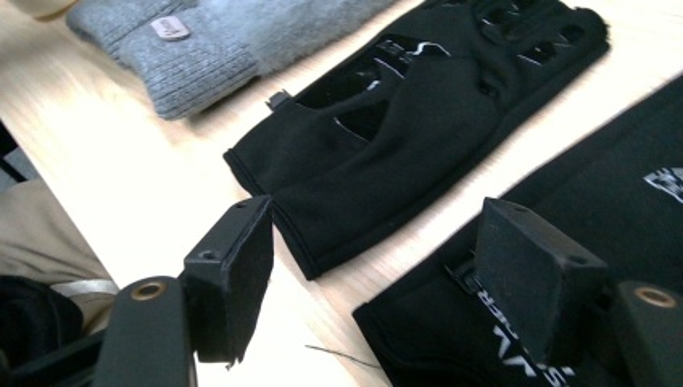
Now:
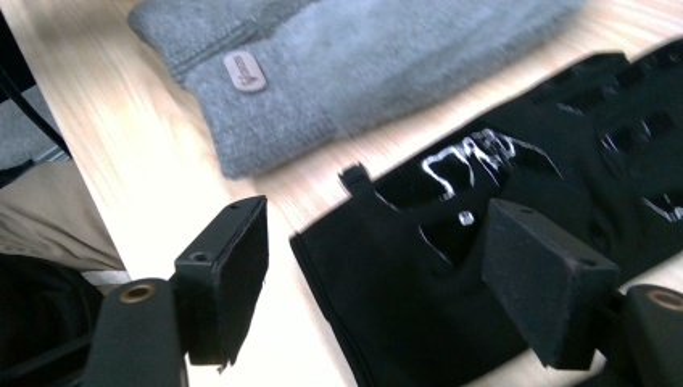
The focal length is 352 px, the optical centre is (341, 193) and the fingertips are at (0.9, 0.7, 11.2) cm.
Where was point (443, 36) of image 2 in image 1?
out of view
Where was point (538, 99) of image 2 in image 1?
[427, 7]
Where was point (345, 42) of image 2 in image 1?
out of view
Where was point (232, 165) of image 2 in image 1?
[164, 100]
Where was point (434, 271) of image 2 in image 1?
[350, 147]
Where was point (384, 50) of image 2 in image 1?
out of view
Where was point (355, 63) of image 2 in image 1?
[264, 2]
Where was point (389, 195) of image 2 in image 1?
[308, 103]
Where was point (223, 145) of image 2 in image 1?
[152, 82]
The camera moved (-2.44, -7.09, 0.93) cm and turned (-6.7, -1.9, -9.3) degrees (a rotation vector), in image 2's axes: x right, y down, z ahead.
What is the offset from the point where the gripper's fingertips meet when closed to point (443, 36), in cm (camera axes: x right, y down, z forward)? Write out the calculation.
In image 1: out of view, so can't triangulate
Depth by eye ~ 17.7 cm
Right of the camera = (x - centre x) * depth / focal length = (443 - 341) * 17.7 / 352 = 5.1 cm
Down from the camera = (y - centre y) * depth / focal length = (36 - 193) * 17.7 / 352 = -7.9 cm
Offset = (right, down, depth) - fingertips = (5.1, -7.9, 17.7) - (0.9, 0.7, 11.2) = (4.2, -8.6, 6.5) cm
Between the fingers? no
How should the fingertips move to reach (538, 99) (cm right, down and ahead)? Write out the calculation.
In image 1: (427, 7)
Lens distortion: small
Without the rotation = (427, 7) rotated by (6.7, 1.9, 9.3) degrees = (481, -32)
Disparity in y = -32 - 99 = -131 px
Pixels from centre = -32 - 193 = -225 px
Depth = (focal length * move down - pixels from centre * move ahead) / disparity = (352 * (-7.09) - (-225) * 0.93) / (-131) = (-2495.68 - (-209.25)) / (-131) = -2286.43 / (-131) = 17.5 cm
Right of the camera = (x - centre x) * depth / focal length = (538 - 341) * 17.5 / 352 = 9.8 cm
Down from the camera = (y - centre y) * depth / focal length = (99 - 193) * 17.5 / 352 = -4.7 cm
Offset = (right, down, depth) - fingertips = (9.8, -4.7, 17.5) - (0.9, 0.7, 11.2) = (8.9, -5.4, 6.3) cm
Between the fingers? no
